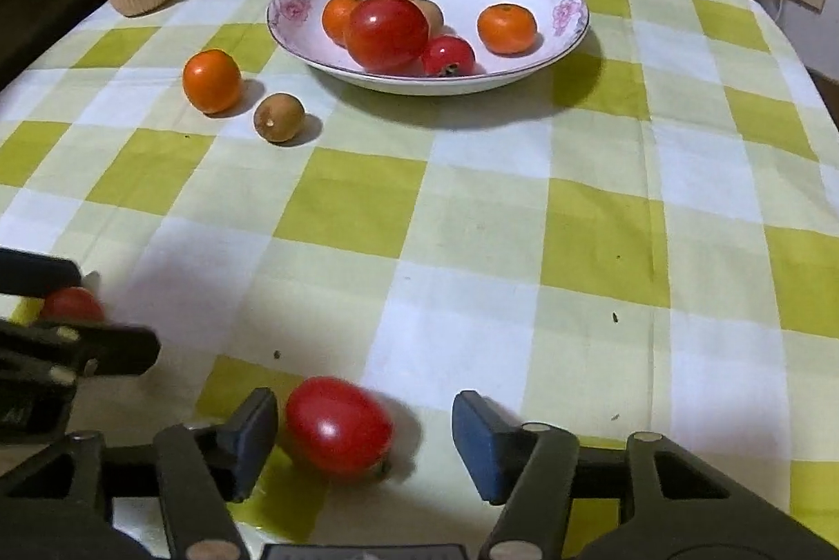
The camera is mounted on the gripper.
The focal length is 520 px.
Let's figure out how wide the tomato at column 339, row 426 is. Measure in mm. Around 30 millimetres, I'd say.
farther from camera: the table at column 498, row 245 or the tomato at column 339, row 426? The table, I'd say.
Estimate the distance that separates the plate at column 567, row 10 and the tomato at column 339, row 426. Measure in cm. About 25.8 centimetres apart.
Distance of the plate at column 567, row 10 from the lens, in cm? 24.9 centimetres.
